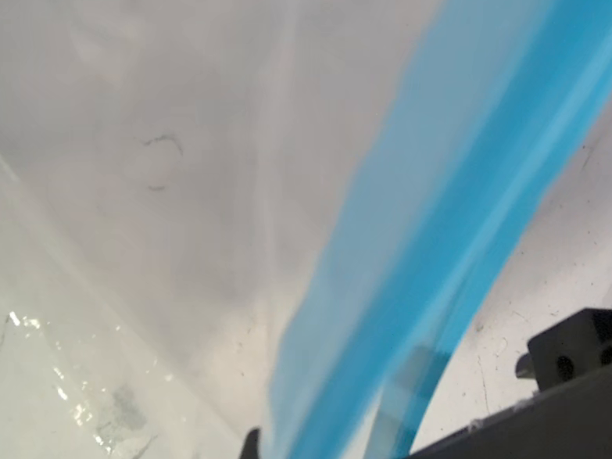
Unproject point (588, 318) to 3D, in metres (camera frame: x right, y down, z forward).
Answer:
(0.070, 0.020, 0.138)

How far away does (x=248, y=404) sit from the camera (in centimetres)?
22.6

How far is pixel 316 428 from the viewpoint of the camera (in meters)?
0.095

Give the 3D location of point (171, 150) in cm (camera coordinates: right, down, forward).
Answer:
(-5.0, -2.8, 19.2)

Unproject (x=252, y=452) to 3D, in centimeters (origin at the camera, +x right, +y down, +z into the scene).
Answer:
(-0.9, 3.3, 9.0)

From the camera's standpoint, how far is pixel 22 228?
0.170 m

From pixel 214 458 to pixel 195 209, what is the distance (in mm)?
94

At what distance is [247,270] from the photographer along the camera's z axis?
0.708 feet

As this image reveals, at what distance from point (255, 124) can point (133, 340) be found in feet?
0.291

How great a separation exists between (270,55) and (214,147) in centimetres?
4.2

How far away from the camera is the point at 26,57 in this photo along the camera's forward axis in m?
0.162

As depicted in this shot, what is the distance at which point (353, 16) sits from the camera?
225 mm

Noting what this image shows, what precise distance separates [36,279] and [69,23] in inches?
3.17

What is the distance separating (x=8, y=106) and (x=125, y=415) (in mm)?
110

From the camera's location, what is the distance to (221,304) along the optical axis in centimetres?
21.2

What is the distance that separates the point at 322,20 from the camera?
21.7 centimetres

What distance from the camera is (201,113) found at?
19.5 cm
